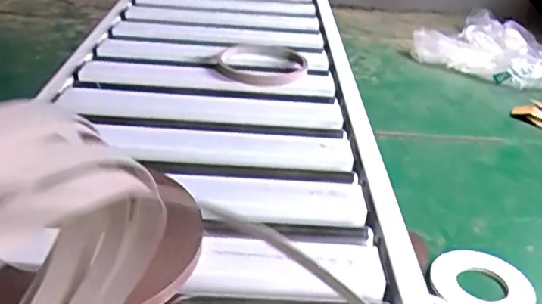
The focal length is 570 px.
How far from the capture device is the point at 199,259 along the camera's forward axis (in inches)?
29.99

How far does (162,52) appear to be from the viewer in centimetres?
140.6

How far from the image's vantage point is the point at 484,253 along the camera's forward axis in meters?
2.276

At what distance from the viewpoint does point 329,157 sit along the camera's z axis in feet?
3.493

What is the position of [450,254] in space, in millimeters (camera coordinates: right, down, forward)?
(691, 396, 2204)

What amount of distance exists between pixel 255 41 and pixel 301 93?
26.5 centimetres

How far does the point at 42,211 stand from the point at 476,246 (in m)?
2.255

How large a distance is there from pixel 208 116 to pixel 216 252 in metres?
0.460

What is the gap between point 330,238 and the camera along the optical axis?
84.5cm

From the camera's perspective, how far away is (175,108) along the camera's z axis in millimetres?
1152

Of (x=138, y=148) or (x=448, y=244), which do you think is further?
(x=448, y=244)

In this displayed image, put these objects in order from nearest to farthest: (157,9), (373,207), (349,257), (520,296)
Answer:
(349,257)
(373,207)
(157,9)
(520,296)

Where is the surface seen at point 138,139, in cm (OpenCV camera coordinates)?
(-23.3, -2.2, 100.8)

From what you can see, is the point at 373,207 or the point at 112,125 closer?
the point at 373,207

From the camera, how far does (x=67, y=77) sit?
126.8cm

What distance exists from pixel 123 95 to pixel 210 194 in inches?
17.74

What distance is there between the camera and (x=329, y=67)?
1.466 meters

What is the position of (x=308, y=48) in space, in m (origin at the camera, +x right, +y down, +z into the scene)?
(0.101, -0.280, 1.535)

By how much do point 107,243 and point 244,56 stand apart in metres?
0.957

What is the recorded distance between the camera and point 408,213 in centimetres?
232.1

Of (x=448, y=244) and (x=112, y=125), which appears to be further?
(x=448, y=244)

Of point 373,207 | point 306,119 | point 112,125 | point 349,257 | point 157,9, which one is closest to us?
point 349,257

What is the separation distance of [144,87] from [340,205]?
1.810ft
